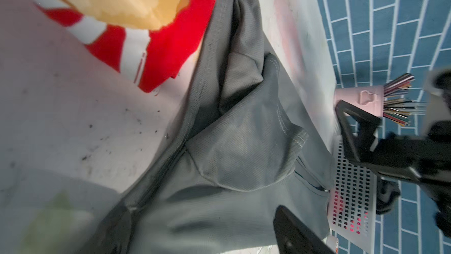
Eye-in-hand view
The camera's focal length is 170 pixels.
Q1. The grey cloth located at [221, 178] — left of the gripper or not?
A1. No

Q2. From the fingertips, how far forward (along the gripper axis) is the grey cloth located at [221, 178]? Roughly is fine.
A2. Roughly 4cm

